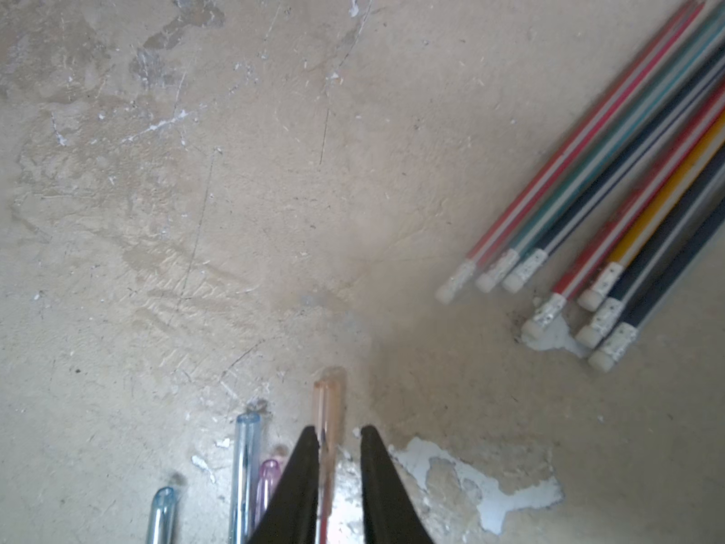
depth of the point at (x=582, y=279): 132 mm.
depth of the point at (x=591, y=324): 131 mm.
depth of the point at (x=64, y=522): 121 mm.
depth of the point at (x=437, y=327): 133 mm.
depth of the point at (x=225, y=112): 144 mm.
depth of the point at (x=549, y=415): 130 mm.
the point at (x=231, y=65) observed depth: 147 mm.
